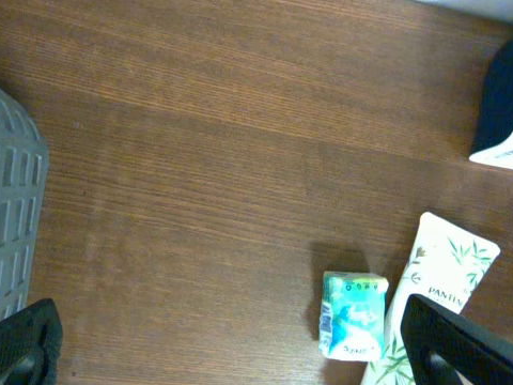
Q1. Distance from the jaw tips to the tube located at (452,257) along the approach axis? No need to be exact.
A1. 18 cm

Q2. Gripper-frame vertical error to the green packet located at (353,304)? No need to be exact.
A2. down by 15 cm

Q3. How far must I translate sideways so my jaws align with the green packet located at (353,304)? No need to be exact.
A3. right by 10 cm

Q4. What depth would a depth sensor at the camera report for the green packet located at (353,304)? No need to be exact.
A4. 30 cm

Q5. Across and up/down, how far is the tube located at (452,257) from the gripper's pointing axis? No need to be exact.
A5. right by 20 cm / down by 12 cm

